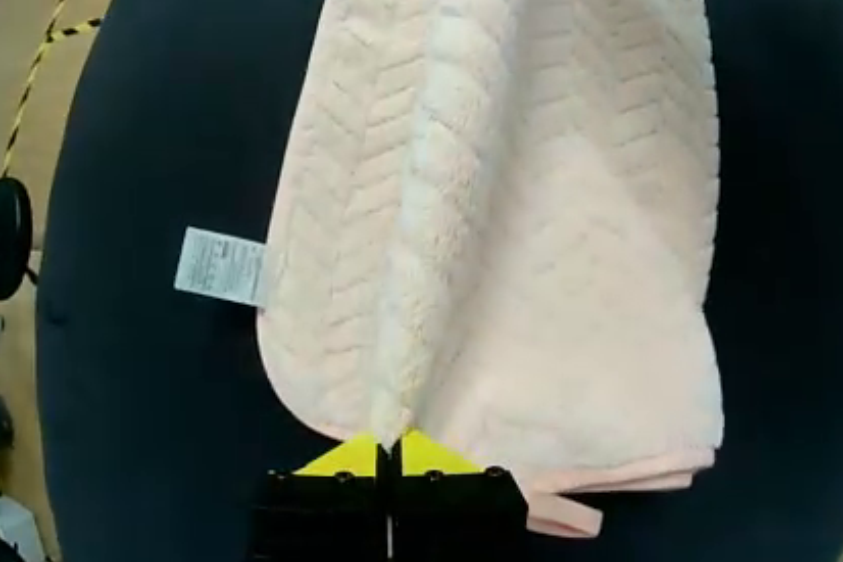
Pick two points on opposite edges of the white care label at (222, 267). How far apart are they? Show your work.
True size ≈ 3.2 cm
Opposite edges: (216, 297), (229, 235)
Size in pixels = √((229 − 216)² + (297 − 235)²) = 63 px
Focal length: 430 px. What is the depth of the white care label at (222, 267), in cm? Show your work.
Distance from the camera = focal length × true size / size in pixels = 430 × 3.2 / 63 = 21.8 cm
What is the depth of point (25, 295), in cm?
109.2
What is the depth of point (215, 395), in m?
0.217
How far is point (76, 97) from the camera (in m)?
0.247
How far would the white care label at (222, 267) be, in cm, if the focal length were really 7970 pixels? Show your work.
Distance from the camera = focal length × true size / size in pixels = 7970 × 3.2 / 63 = 404.8 cm
